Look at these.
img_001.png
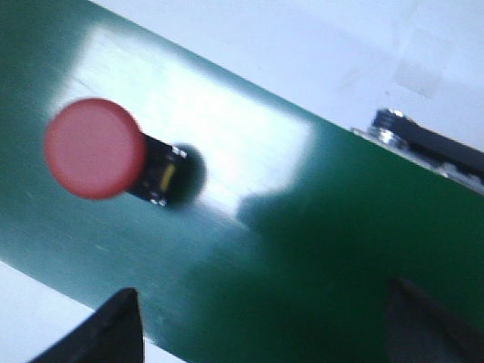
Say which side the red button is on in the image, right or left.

left

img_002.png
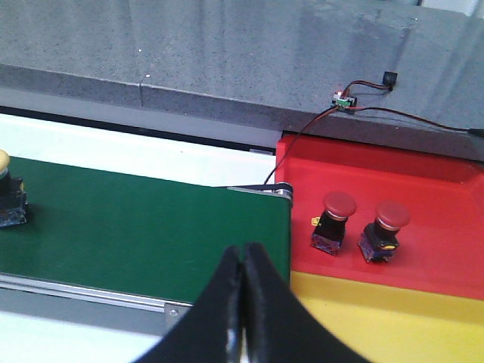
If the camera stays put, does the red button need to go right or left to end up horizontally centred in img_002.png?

left

